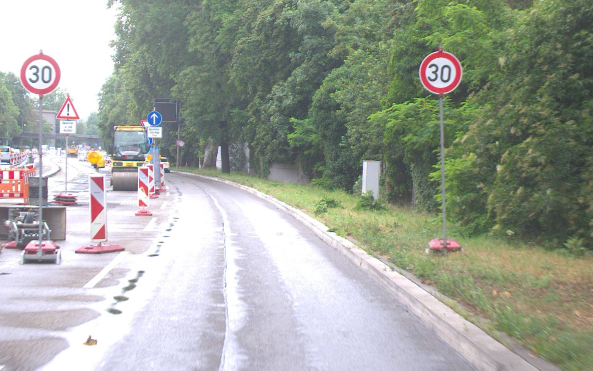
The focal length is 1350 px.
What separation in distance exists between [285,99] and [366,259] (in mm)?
46506

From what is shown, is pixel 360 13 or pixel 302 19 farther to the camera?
pixel 302 19

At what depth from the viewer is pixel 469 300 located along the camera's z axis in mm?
13619

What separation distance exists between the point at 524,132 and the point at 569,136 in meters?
1.37

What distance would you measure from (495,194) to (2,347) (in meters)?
14.9

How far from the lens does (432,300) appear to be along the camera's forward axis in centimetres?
1342

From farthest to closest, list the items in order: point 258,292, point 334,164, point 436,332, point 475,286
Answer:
point 334,164 → point 258,292 → point 475,286 → point 436,332

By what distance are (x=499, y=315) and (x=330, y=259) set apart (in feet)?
27.1

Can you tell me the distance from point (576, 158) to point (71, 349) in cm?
1310

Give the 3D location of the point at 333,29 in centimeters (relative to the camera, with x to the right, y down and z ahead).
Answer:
(190, -787, 6847)

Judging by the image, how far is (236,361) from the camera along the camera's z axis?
391 inches

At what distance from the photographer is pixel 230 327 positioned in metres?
12.2

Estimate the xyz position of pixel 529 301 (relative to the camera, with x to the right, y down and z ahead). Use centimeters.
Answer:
(214, 105, 1240)

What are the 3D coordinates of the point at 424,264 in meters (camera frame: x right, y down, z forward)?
(1.63, 1.00, 17.20)

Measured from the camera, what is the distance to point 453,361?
1039 cm

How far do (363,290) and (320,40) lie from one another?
49291 mm

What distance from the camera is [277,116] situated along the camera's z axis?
7127cm

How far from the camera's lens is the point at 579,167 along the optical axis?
22095 millimetres

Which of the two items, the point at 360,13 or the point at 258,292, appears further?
the point at 360,13

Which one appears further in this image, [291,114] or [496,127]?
[291,114]

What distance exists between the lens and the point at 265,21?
226 feet

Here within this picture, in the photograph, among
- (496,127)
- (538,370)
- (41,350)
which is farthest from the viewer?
(496,127)

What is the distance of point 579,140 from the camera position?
22.1m
